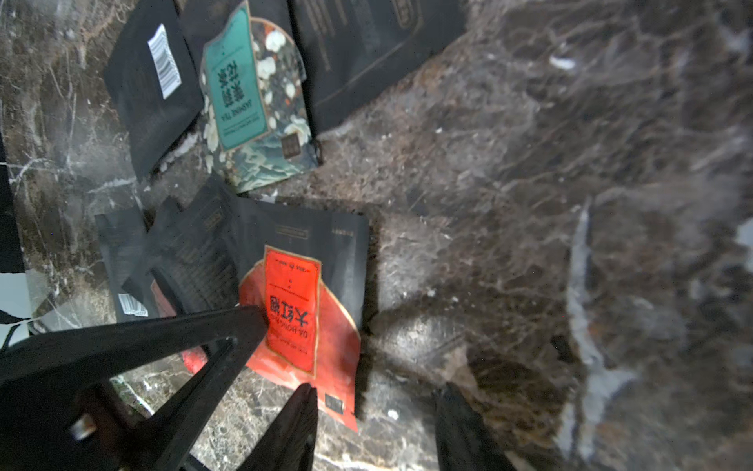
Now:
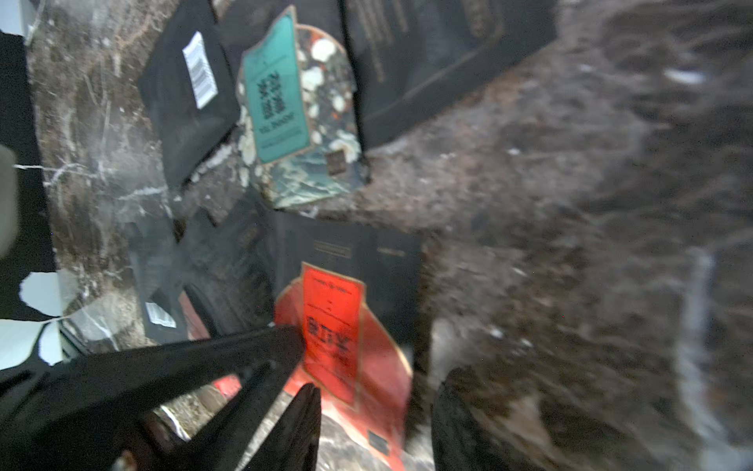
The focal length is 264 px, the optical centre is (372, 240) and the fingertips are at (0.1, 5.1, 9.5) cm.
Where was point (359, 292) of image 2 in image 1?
[316, 270]
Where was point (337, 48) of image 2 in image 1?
[286, 40]
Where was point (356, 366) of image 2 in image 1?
[314, 337]
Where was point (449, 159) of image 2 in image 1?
[387, 139]
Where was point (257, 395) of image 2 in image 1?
[220, 368]
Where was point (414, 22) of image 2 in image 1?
[352, 16]
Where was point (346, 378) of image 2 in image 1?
[305, 349]
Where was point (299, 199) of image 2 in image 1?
[260, 182]
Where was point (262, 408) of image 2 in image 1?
[225, 380]
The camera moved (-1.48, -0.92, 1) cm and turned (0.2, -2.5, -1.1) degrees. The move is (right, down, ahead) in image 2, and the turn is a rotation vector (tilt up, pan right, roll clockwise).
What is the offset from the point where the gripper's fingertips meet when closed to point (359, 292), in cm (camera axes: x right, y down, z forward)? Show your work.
In image 1: (316, 270)
Lens distortion: small
With the camera's turn undone = (316, 270) rotated by (-0.2, 2.5, 1.1) degrees = (327, 270)
Parallax in x = 327 - 359 = -32 px
Pixels from centre = 327 - 372 = -45 px
Depth = (focal length × move right - pixels from centre × move ahead) / parallax = (264 × (-1.48) - (-45) × 1) / (-32) = (-390.72 - (-45)) / (-32) = -345.72 / (-32) = 10.8 cm
Right of the camera = (x - centre x) × depth / focal length = (359 - 372) × 10.8 / 264 = -0.5 cm
Down from the camera = (y - centre y) × depth / focal length = (292 - 240) × 10.8 / 264 = 2.1 cm
From the fingertips = (right, down, depth) - fingertips = (-0.5, 2.1, 10.8) - (0.1, 5.1, 9.5) = (-0.6, -3.0, 1.3) cm
Would closing now pinch that exact spot? no
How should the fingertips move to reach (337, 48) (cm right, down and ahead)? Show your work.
In image 1: (286, 40)
Lens distortion: small
With the camera's turn undone = (286, 40) rotated by (-0.2, 2.5, 1.1) degrees = (303, 43)
Parallax in x = 303 - 337 = -34 px
Pixels from centre = 303 - 372 = -69 px
Depth = (focal length × move right - pixels from centre × move ahead) / parallax = (264 × (-1.48) - (-69) × 1) / (-34) = (-390.72 - (-69)) / (-34) = -321.72 / (-34) = 9.5 cm
Right of the camera ≈ -1.3 cm
Down from the camera ≈ -6.4 cm
From the fingertips = (right, down, depth) - fingertips = (-1.3, -6.4, 9.5) - (0.1, 5.1, 9.5) = (-1.4, -11.5, 0.0) cm
Would closing now pinch that exact spot? no
